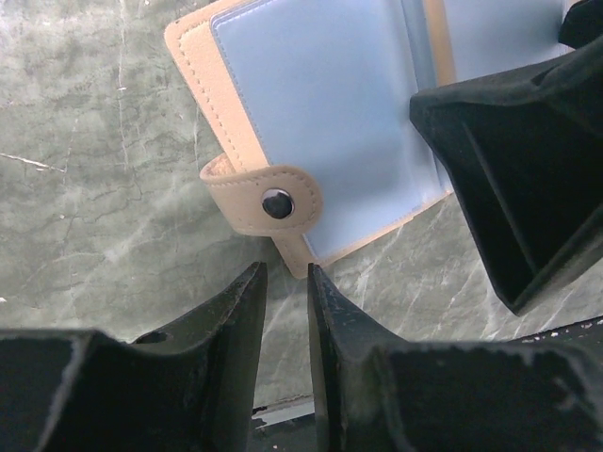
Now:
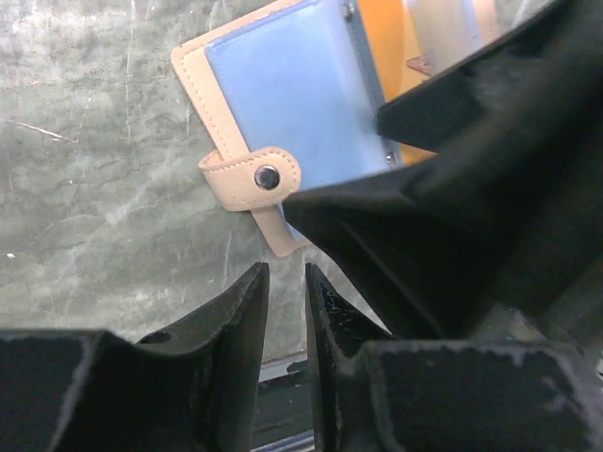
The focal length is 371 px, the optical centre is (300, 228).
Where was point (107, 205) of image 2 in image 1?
[106, 241]
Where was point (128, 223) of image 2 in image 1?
[131, 259]
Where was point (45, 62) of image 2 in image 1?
[20, 78]
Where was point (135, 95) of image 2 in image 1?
[130, 112]
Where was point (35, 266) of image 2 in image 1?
[29, 309]
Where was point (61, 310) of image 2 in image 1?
hidden
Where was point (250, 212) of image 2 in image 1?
[271, 240]
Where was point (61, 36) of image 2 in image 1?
[37, 45]
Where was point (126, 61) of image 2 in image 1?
[118, 72]
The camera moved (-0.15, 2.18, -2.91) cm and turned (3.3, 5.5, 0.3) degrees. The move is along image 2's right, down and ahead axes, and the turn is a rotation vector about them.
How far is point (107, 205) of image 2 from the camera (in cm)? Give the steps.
Same point in image 1: (106, 241)
Lens distortion: small
With the camera's turn undone = (106, 241) rotated by (-3.3, -5.5, -0.3) degrees = (57, 265)
Shift in y = 265 − 205 = 60 px
Pixels from centre = 265 − 228 = 37 px
Depth = (focal length × move down − pixels from centre × move ahead) / shift = (371 × 2.18 − 37 × (-2.91)) / 60 = (808.78 − (-107.67)) / 60 = 916.45 / 60 = 15.3 cm
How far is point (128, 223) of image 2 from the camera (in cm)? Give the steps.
Same point in image 1: (131, 259)
Lens distortion: small
With the camera's turn undone = (131, 259) rotated by (-3.3, -5.5, -0.3) degrees = (85, 284)
Shift in y = 284 − 223 = 61 px
Pixels from centre = 284 − 228 = 56 px
Depth = (focal length × move down − pixels from centre × move ahead) / shift = (371 × 2.18 − 56 × (-2.91)) / 61 = (808.78 − (-162.96)) / 61 = 971.74 / 61 = 15.9 cm
